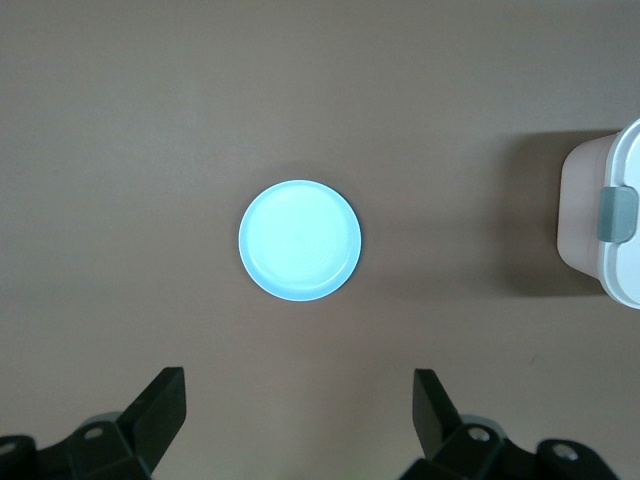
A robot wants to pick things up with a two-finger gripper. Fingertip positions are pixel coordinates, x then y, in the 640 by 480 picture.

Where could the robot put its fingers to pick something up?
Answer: [[337, 254], [361, 263]]

